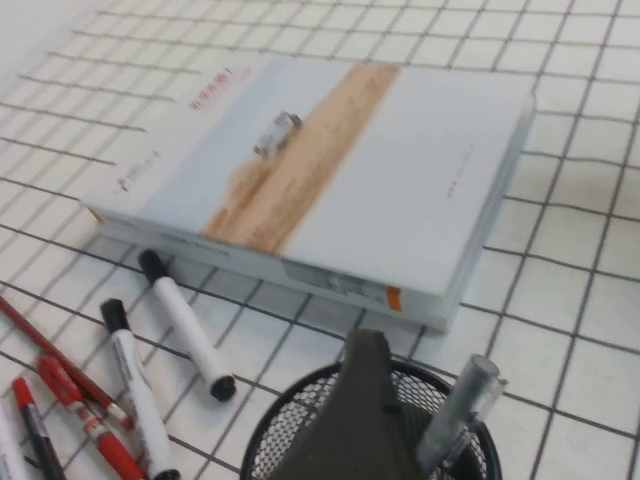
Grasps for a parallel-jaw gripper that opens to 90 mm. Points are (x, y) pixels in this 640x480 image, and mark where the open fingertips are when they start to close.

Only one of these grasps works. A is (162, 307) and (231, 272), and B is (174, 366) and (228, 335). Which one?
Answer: B

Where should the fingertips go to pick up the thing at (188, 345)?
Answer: [[159, 337], [210, 306]]

